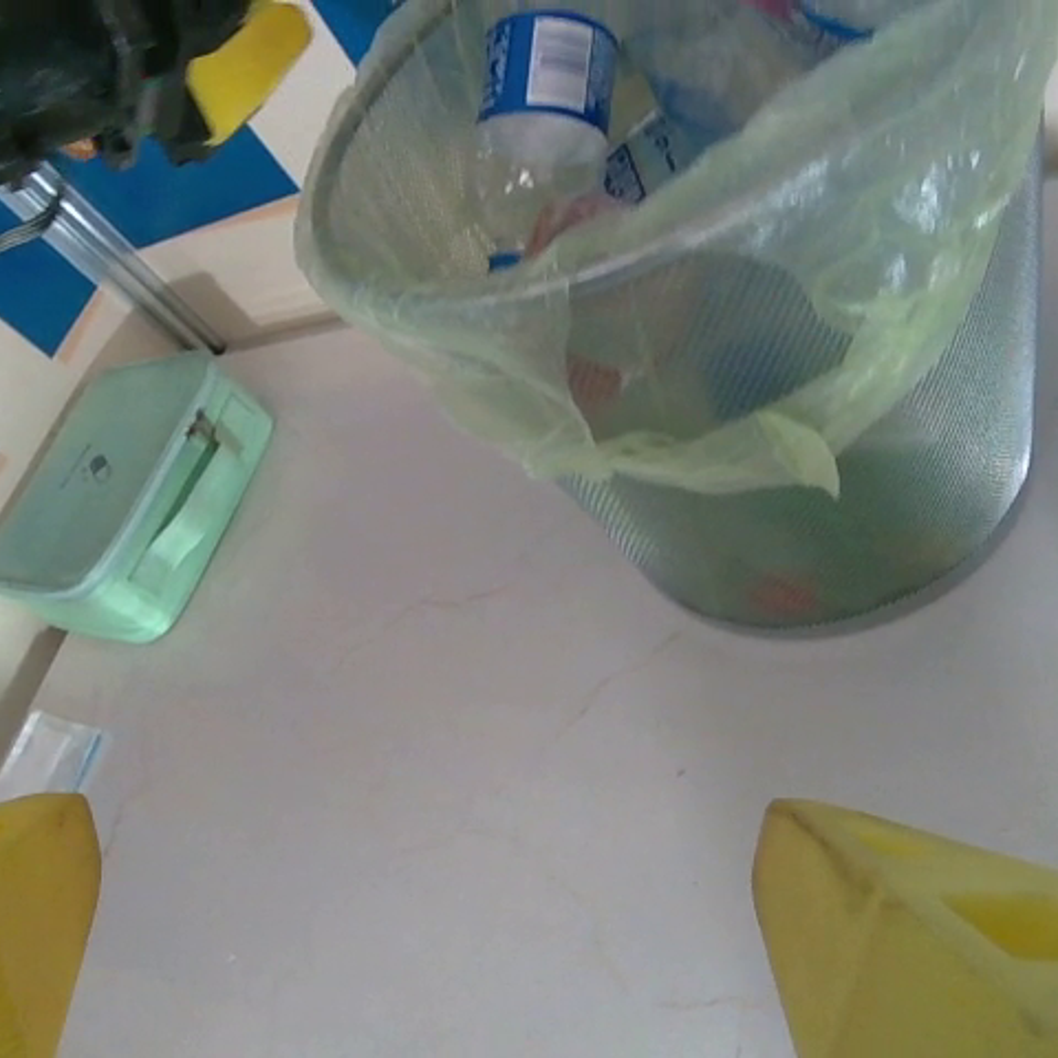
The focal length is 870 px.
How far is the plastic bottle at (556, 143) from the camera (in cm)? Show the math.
Physical span ≈ 5.6 cm
Edges: (476, 135), (607, 149)
Span in the image = √((607 - 476)² + (149 - 135)²) = 132 px
Distance from the camera = focal length · physical span / span in the image = 870 · 5.6 / 132 = 36.9 cm
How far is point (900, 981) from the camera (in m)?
0.067
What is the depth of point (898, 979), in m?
0.068
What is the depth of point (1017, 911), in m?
0.071
